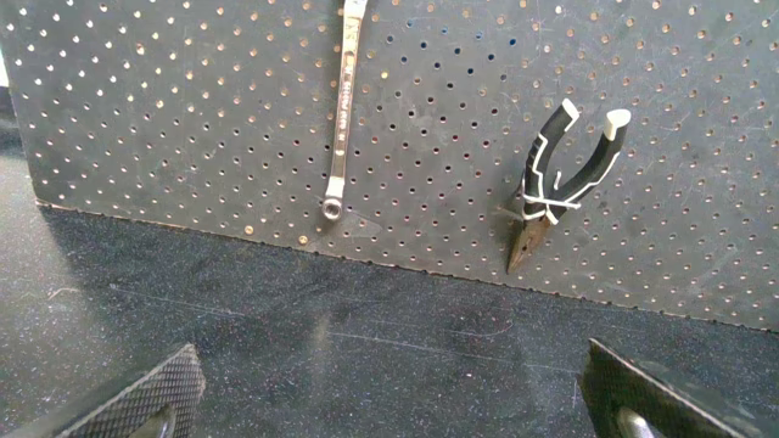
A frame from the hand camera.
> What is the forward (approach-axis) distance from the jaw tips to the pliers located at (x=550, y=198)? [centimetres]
21.7
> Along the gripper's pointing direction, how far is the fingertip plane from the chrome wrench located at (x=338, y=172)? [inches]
9.7
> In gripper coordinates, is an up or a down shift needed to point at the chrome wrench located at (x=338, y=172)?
down
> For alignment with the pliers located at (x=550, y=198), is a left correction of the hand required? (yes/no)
no
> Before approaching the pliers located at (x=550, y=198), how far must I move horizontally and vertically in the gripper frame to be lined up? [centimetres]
right by 11.7 and down by 4.7
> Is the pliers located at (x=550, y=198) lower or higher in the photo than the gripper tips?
higher
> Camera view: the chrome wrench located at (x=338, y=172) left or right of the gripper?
left
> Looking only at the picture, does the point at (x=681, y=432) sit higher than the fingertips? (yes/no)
no
